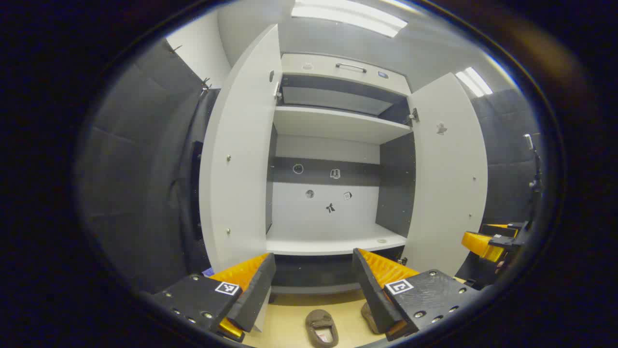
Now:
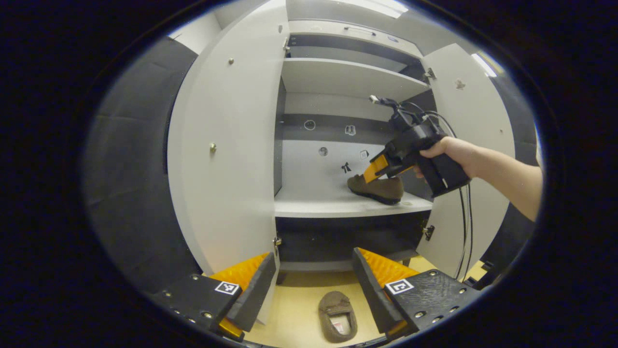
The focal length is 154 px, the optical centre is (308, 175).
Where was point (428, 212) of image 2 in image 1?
[402, 247]
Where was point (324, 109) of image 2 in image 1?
[312, 154]
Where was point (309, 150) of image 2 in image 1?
[297, 192]
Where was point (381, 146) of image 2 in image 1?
[364, 187]
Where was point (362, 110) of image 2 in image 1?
[348, 153]
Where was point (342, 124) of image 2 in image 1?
[328, 168]
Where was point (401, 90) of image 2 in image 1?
[384, 134]
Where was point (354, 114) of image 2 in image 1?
[339, 158]
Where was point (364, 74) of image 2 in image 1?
[350, 126]
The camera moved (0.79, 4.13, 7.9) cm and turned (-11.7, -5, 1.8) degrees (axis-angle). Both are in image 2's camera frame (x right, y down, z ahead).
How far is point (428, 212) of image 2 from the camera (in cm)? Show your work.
In image 1: (402, 247)
Lens distortion: too large to triangulate
Estimated depth ≈ 34.6 cm
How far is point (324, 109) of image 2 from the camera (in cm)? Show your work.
In image 1: (312, 154)
Lens distortion: too large to triangulate
Estimated depth ≈ 48.3 cm
